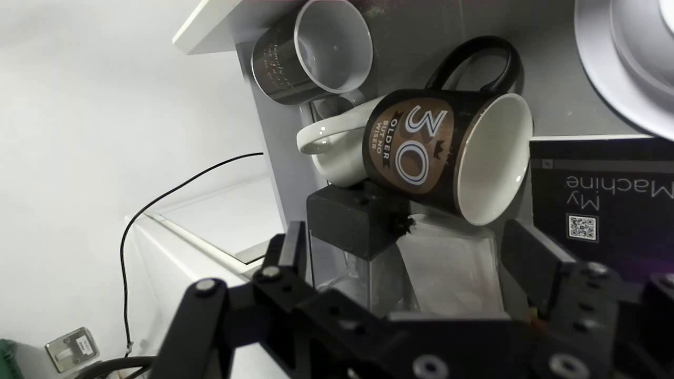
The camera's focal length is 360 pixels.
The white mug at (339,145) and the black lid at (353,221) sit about 76 mm from each other.
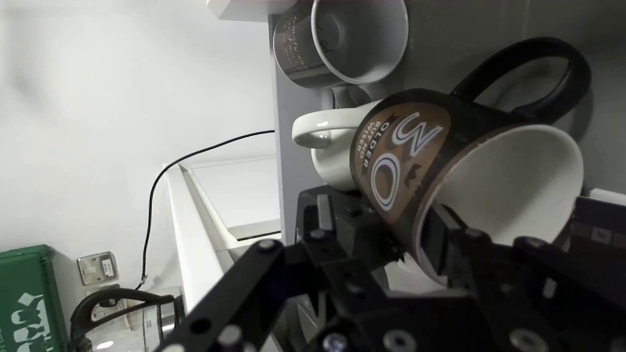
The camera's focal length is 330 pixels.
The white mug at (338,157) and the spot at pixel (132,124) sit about 813 mm from each other.
